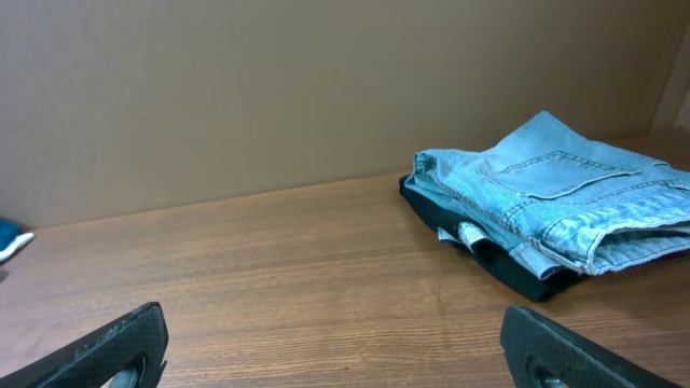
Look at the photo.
Which is closest to the camera between the spot at (676, 236) and the spot at (325, 51)? The spot at (676, 236)
Which is closest to the camera between the spot at (563, 80) and the spot at (126, 192)? The spot at (563, 80)
Which is closest to the camera between the spot at (97, 164) and the spot at (299, 18)? The spot at (299, 18)
what is distance of the spot at (180, 188) to the camera 64 cm
